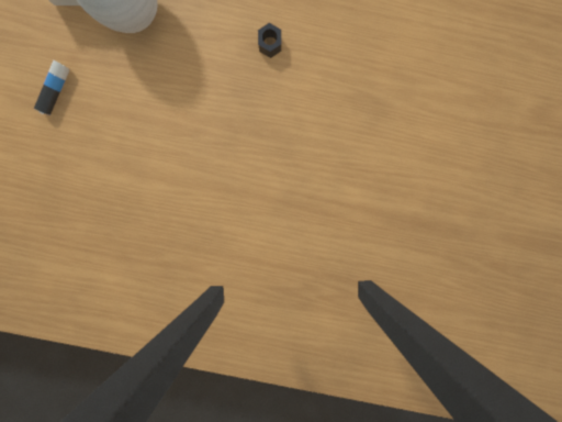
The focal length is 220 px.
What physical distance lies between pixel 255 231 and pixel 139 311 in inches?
5.37

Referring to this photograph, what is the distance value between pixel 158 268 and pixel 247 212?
100 millimetres

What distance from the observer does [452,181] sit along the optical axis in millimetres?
204

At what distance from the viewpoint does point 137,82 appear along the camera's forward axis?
0.20 metres

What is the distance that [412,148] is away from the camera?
20.1 centimetres

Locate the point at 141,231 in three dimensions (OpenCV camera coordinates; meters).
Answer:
(-0.130, 0.019, 0.209)

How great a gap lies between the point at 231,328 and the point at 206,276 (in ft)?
0.18

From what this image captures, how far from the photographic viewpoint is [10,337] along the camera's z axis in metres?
0.44

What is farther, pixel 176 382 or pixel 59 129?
pixel 176 382

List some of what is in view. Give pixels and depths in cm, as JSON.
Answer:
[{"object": "nut", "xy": [266, 34], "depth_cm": 18.8}, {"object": "battery", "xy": [52, 88], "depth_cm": 18.9}]

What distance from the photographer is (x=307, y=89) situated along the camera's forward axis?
19.7 centimetres

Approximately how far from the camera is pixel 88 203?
207 millimetres

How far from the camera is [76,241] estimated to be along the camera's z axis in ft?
0.69

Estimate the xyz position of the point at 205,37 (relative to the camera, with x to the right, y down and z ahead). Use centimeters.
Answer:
(-6.5, -14.8, 19.3)

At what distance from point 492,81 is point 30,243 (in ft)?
1.45

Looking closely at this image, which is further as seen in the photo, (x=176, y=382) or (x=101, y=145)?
(x=176, y=382)

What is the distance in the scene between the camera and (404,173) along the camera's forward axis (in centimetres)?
20.3

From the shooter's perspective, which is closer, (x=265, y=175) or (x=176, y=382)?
(x=265, y=175)
